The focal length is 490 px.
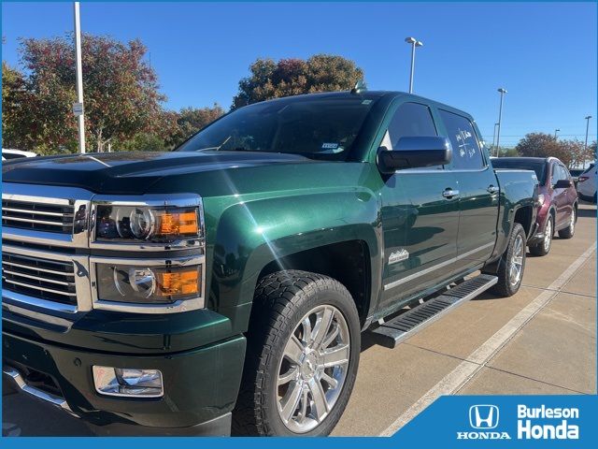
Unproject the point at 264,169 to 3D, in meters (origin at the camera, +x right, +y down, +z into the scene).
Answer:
(-0.16, -0.26, 2.31)

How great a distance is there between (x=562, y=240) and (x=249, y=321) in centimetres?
1022

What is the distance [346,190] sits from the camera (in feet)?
8.74

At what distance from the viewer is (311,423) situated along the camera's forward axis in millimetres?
2568

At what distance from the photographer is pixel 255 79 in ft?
84.3

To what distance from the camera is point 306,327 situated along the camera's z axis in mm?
2471

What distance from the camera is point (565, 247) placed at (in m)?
9.53

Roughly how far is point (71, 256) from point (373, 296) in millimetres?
1678

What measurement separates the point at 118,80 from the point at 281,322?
13490 mm

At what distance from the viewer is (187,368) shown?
1893mm

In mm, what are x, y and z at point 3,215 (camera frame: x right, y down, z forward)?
(-1309, -39, 2156)

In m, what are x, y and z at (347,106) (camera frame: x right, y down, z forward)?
(0.34, -0.84, 3.46)

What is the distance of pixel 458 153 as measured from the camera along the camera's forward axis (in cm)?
428

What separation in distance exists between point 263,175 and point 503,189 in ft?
11.3

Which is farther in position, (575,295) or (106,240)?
(575,295)

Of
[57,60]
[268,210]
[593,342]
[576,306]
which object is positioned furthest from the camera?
[57,60]

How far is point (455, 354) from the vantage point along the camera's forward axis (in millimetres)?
3895

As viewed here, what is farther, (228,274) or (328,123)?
(328,123)

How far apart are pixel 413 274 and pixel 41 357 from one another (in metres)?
2.30

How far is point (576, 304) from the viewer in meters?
5.39

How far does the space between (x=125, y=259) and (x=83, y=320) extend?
30cm

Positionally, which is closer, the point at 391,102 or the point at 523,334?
the point at 391,102

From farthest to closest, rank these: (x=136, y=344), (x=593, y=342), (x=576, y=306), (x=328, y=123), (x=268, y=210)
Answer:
(x=576, y=306) > (x=593, y=342) > (x=328, y=123) > (x=268, y=210) > (x=136, y=344)
